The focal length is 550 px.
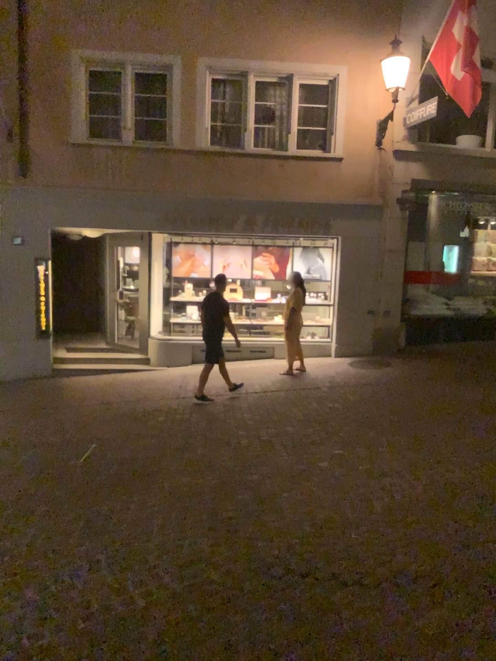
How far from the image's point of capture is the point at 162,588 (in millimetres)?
2926

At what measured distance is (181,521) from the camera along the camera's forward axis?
3.75 metres

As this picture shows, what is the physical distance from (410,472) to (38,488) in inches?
119

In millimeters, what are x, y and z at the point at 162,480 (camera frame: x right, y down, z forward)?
(-696, 1298, 4570)

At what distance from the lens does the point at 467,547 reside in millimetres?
3219

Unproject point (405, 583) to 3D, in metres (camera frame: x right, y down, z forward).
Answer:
(0.82, 1.35, 2.87)

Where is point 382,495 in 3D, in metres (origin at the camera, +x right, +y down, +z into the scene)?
(0.98, 1.25, 4.01)

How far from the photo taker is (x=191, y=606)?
2754 mm

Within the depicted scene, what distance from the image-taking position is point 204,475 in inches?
183

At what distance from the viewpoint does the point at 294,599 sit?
2.78m

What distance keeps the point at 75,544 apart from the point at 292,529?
1375mm

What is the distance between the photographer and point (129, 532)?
362 cm

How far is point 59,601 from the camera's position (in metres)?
2.85

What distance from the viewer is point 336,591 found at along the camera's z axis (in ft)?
9.30
